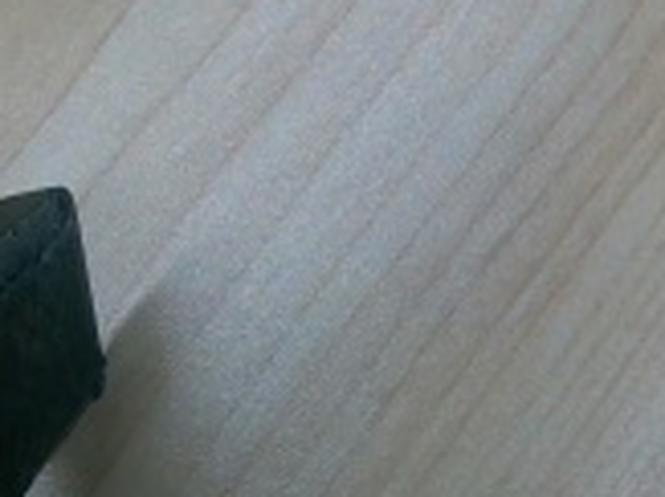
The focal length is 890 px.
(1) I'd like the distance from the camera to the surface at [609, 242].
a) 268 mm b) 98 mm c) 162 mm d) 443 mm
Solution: b) 98 mm
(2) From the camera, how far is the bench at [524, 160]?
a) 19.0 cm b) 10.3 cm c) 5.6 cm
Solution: b) 10.3 cm
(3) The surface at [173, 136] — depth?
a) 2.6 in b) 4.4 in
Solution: b) 4.4 in
